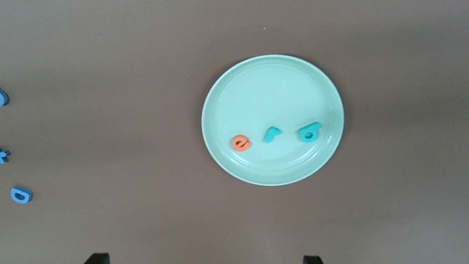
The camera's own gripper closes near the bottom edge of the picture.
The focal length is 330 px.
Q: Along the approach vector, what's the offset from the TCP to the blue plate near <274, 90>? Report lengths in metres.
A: 0.312 metres
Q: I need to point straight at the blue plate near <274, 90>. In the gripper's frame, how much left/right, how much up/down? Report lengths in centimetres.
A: Right: 7.4 centimetres / up: 9.7 centimetres
